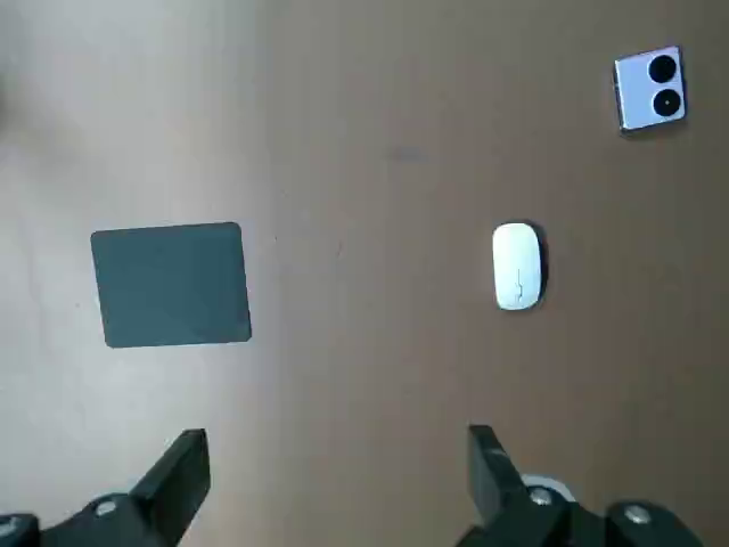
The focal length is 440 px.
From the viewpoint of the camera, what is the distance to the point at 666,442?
1.990ft

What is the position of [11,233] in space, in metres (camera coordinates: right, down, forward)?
(-0.488, -0.059, 0.603)

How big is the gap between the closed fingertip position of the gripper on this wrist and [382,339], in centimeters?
45.0

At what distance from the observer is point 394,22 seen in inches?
21.67

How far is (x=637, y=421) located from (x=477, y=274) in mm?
304

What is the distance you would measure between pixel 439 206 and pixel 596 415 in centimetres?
36.1

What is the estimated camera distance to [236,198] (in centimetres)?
58.5

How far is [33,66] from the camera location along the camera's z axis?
57.4cm

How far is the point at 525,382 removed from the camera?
1.980 feet

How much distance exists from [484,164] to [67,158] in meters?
0.554

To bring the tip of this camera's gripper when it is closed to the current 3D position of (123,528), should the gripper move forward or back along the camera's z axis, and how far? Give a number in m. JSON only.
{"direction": "back", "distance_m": 0.066}

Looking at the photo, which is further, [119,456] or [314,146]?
[119,456]

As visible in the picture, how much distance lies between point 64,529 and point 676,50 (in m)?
0.704

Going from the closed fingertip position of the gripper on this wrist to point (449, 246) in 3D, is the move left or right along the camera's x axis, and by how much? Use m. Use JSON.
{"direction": "right", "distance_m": 0.119}

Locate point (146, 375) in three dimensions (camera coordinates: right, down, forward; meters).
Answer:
(-0.311, 0.142, 0.622)

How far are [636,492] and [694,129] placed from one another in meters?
0.497

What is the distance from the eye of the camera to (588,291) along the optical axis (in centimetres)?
58.5

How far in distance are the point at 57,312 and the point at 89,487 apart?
0.868 feet

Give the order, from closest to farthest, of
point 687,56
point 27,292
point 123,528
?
point 123,528 → point 687,56 → point 27,292

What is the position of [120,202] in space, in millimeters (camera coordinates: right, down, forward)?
(-332, -99, 592)

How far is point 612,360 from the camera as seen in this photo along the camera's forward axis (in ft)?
1.953

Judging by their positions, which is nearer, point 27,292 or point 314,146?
point 314,146

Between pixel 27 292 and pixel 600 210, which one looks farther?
pixel 27 292

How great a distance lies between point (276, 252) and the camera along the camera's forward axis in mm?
593

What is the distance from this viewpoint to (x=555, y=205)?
1.878 feet

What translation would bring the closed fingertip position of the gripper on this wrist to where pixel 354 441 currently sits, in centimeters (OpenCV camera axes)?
(-0.7, 18.1, 46.8)

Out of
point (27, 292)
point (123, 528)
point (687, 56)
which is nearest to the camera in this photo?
point (123, 528)
